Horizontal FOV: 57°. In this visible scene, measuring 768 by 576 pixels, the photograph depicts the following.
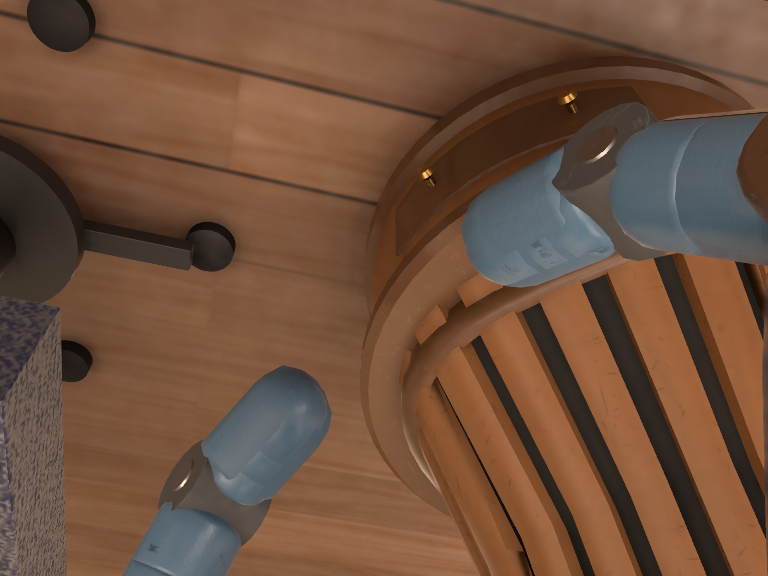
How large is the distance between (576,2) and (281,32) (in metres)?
0.347

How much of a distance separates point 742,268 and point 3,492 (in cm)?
62.6

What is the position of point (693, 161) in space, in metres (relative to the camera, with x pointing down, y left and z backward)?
(-0.017, -0.043, -0.098)

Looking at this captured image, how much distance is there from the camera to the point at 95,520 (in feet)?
4.587

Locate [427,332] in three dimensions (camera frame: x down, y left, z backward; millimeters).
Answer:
(46, -45, -741)

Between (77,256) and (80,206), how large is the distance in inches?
3.43

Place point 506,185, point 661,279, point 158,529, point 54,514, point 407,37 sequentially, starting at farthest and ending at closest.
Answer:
point 407,37 > point 661,279 > point 54,514 > point 158,529 > point 506,185

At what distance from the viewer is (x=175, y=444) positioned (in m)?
1.268

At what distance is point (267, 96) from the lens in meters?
0.893

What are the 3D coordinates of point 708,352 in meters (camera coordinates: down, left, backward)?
(0.058, -0.289, -0.634)

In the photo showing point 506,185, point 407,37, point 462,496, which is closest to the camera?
point 506,185

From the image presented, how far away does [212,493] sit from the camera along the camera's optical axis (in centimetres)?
16.3

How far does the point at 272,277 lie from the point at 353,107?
29.2 cm

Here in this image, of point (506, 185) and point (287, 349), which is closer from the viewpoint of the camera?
point (506, 185)

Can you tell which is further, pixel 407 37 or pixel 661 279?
pixel 407 37

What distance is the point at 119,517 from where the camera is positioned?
1.392 metres

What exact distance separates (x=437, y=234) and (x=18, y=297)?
2.037 feet

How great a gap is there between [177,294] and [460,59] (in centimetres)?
53.9

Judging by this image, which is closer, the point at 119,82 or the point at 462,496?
the point at 462,496

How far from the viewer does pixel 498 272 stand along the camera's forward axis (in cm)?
13.8

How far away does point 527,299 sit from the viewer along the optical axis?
26.82 inches

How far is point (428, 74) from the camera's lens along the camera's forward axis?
34.44 inches

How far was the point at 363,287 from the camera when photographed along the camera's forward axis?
1064mm
